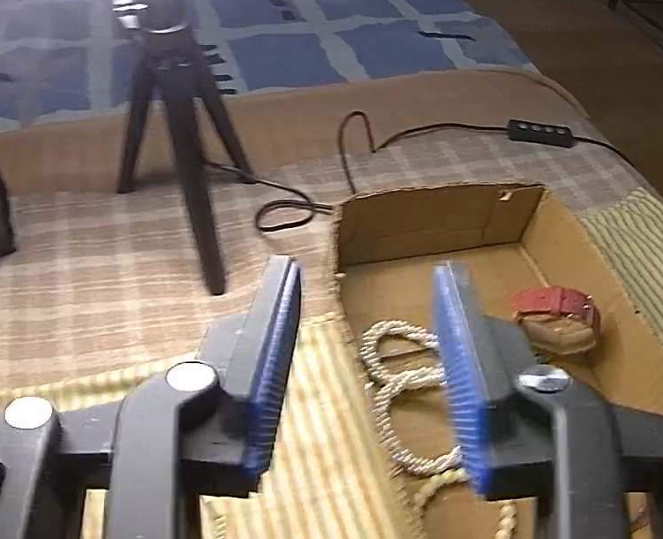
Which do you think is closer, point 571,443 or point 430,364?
point 571,443

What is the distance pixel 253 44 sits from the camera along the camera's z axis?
606mm

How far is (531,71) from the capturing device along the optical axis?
608mm

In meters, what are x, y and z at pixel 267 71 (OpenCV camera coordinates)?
(-0.073, -0.215, 0.568)

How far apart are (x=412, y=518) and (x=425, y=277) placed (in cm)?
19.1

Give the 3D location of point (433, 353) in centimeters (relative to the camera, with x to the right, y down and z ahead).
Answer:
(6.3, 5.5, 34.3)

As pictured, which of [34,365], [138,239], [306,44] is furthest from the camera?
[306,44]

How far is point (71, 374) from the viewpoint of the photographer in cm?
31.1

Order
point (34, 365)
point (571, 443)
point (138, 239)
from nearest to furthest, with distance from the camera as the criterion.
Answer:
1. point (571, 443)
2. point (34, 365)
3. point (138, 239)

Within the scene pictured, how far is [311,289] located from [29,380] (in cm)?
20.0

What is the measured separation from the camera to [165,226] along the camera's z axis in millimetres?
398

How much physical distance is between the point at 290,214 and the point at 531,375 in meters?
0.347

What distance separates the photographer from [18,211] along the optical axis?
15.17 inches

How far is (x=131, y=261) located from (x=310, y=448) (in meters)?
0.181

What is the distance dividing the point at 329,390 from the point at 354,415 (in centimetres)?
2.1

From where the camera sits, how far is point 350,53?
0.611m

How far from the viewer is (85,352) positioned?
32.3 centimetres

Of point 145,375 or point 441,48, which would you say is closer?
point 145,375

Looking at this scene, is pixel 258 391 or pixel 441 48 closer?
pixel 258 391

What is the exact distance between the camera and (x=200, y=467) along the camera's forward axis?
0.076 m

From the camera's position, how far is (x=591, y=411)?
75 mm

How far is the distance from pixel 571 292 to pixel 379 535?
0.591 ft

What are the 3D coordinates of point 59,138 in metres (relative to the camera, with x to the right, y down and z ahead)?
(-0.248, -0.106, 0.440)
